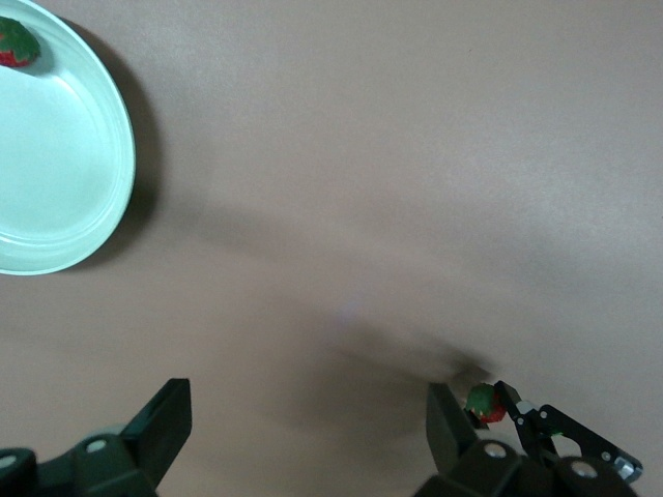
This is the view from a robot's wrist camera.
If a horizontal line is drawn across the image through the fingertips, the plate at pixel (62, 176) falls above it.
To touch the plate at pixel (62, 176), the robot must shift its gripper 0.202 m to the left, 0.109 m up and 0.155 m forward.
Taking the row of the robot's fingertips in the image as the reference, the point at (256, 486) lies below it.
